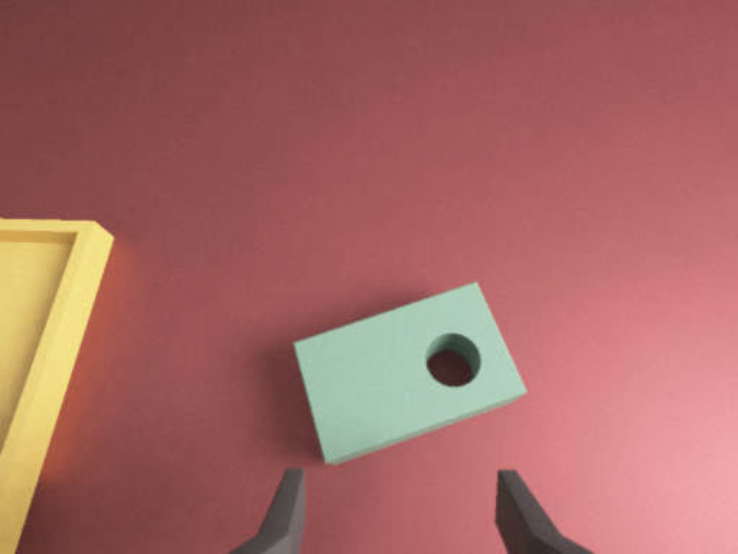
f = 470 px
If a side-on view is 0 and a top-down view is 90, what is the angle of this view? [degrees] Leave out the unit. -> 67
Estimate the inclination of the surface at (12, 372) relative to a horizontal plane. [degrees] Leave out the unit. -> 0
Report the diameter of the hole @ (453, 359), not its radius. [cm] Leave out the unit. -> 1.9
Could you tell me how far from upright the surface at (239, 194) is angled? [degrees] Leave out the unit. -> 90
